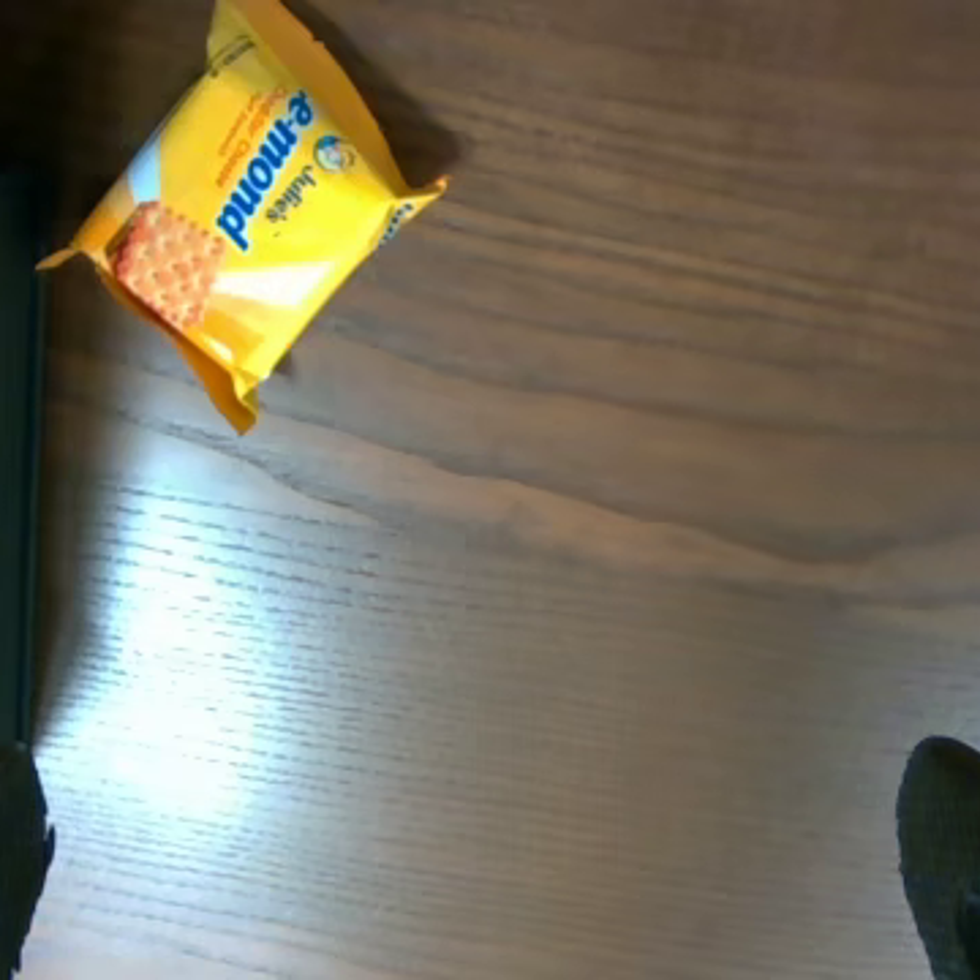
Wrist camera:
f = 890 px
Is the yellow packet at x=257, y=202 at a distance of less than 9.5 inches from the tips of the gripper fingers? Write 1 for yes and 0 for no.
1
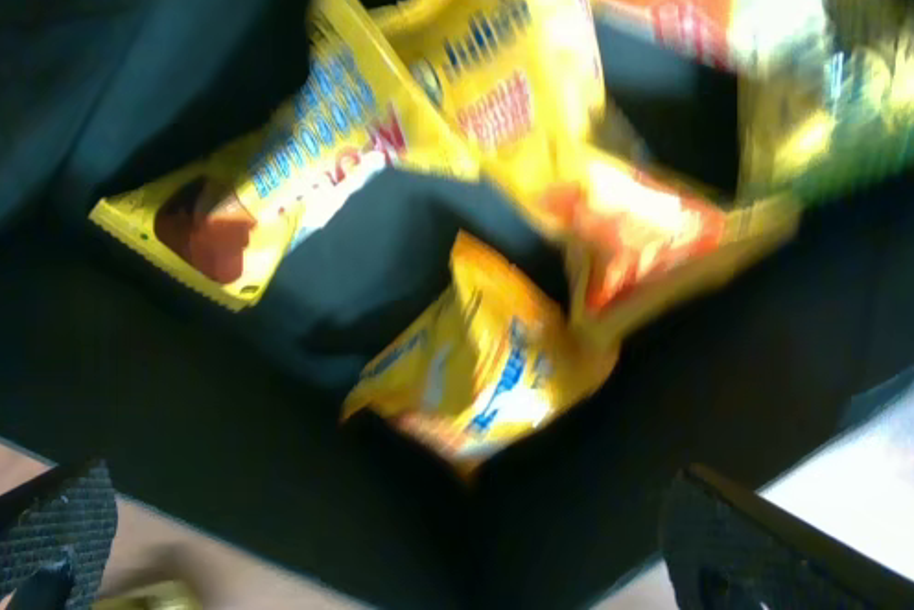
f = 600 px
Is the green packet at x=855, y=109 at a distance of less than 2 inches from the tips of the gripper fingers? Write 1 for yes and 0 for no.
0
